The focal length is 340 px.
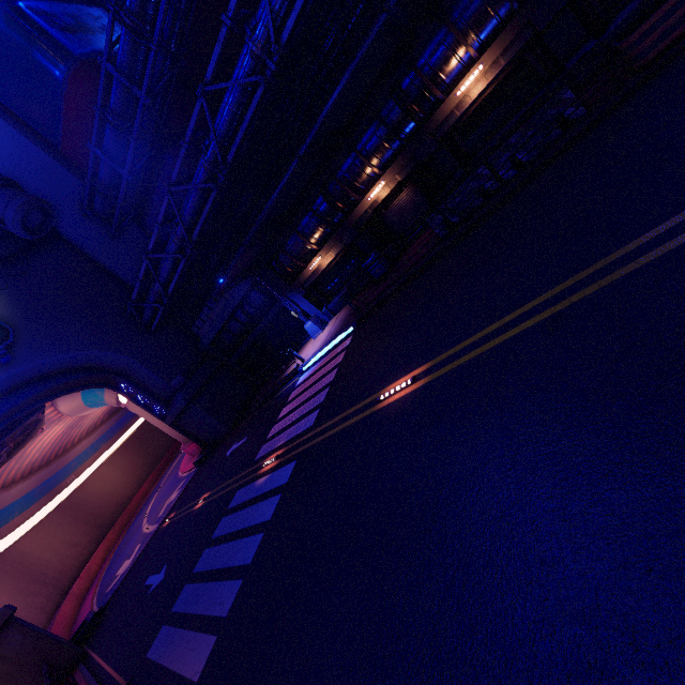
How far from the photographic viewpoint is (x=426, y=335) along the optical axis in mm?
8711

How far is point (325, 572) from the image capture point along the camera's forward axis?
573 cm

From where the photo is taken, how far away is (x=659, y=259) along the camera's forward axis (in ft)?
14.6

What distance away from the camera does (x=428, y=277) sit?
11.6 metres

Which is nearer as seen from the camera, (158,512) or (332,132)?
(332,132)

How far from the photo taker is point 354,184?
15.6 meters

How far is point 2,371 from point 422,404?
23475 mm

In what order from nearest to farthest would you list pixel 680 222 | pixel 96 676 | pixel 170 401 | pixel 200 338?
1. pixel 680 222
2. pixel 96 676
3. pixel 170 401
4. pixel 200 338

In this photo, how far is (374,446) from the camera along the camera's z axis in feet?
23.5

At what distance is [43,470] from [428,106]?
161ft

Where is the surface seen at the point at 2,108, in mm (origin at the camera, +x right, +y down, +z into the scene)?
(-22851, -15726, 23031)

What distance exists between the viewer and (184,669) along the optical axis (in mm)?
7391

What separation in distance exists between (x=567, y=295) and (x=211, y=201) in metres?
16.0

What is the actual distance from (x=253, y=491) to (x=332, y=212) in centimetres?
1278

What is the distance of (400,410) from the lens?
286 inches

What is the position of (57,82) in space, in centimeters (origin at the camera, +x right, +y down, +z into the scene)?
(-1750, -1593, 2102)

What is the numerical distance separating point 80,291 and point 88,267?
2262 millimetres

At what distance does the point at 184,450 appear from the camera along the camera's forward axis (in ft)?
105

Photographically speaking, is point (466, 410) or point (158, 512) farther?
point (158, 512)

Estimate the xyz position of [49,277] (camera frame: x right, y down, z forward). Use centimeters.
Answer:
(-1926, -426, 2253)

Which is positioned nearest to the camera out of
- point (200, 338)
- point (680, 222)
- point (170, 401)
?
point (680, 222)

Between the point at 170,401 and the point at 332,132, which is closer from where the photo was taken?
the point at 332,132

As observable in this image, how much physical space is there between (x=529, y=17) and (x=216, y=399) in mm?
24993
